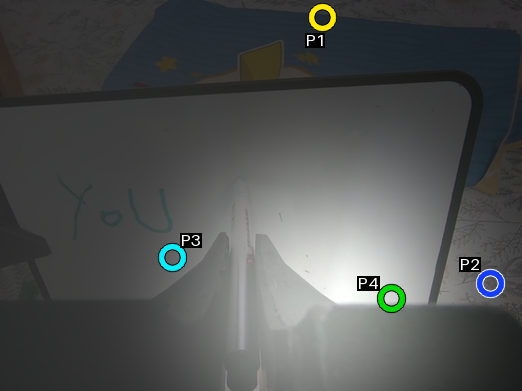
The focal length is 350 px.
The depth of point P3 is 24.7 centimeters.
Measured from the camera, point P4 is 25.7 centimeters away.
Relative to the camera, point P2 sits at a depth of 32.5 centimeters.
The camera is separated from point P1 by 47.6 centimeters.
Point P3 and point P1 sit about 39.2 centimeters from each other.
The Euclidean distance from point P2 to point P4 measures 13.3 centimeters.
